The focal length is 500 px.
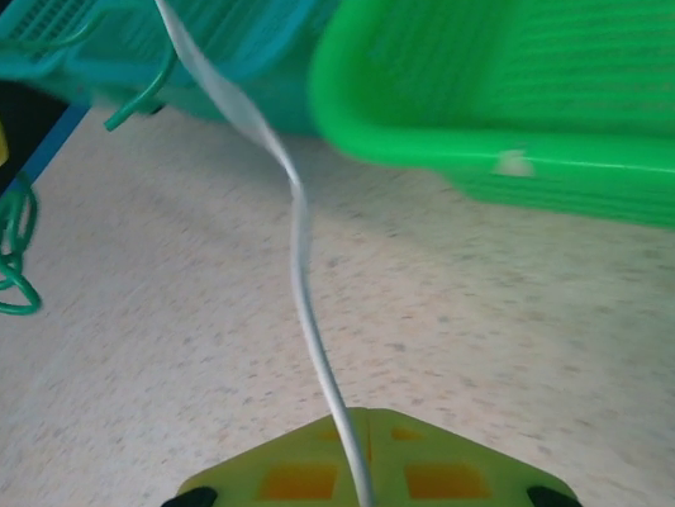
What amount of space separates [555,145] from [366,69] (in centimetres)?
11.8

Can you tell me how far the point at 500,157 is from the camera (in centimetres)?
15.1

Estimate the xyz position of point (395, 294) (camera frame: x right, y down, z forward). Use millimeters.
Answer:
(31, 22, 266)

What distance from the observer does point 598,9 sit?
274mm

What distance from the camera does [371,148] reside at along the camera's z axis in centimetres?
18.6

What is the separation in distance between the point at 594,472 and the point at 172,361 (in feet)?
0.831

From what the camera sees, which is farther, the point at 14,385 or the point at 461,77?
the point at 14,385

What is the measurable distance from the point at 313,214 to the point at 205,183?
125mm

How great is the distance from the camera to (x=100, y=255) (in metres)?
0.437

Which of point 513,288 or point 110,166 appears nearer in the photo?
point 513,288

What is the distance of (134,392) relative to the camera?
0.336m

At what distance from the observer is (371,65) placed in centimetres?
23.7

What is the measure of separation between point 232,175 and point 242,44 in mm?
154

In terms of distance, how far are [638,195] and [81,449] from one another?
0.357 metres

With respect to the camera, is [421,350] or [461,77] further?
[461,77]

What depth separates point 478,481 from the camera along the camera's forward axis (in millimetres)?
67

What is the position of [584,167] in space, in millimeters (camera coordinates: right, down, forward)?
(70, -24, 137)

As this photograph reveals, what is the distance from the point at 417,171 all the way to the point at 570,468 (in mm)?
176

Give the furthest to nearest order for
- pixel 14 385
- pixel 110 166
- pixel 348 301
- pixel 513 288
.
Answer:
1. pixel 110 166
2. pixel 14 385
3. pixel 348 301
4. pixel 513 288

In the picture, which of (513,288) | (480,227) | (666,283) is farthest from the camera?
(480,227)

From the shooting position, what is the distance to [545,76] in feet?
0.895

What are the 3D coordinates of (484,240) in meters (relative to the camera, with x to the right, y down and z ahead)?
(0.076, -0.007, 0.253)

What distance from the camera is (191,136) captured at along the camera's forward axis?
0.450 metres
